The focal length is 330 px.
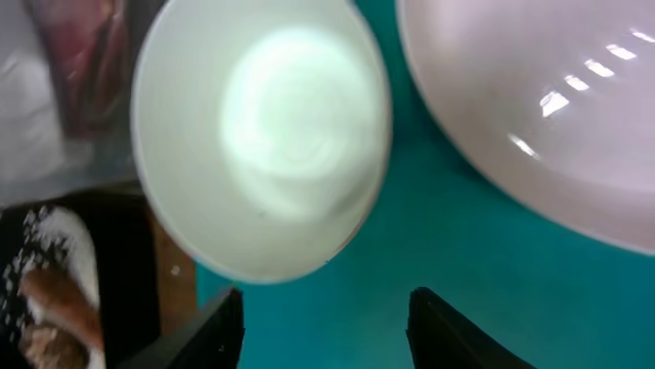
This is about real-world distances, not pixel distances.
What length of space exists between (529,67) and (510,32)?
1.5cm

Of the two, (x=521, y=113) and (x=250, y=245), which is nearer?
(x=521, y=113)

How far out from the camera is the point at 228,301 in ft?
0.28

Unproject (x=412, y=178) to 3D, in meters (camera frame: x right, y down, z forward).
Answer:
(0.039, -0.002, 0.147)

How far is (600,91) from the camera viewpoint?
11.3cm

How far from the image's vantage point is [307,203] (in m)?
0.17

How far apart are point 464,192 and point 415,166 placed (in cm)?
2.3

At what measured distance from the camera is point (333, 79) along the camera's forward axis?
154mm

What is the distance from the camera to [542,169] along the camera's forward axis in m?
0.12

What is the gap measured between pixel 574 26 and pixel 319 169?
112 mm

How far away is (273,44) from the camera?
163 mm

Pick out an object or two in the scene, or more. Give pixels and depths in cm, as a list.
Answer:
- white bowl (262, 133): 17.4 cm

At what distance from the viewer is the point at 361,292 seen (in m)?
0.16

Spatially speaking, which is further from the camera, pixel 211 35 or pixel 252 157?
pixel 252 157

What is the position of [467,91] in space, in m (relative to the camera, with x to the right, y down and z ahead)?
(0.054, -0.035, 0.126)

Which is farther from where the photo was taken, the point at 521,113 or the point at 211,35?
the point at 211,35

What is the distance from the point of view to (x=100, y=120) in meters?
0.20

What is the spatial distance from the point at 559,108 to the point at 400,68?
6.1 centimetres
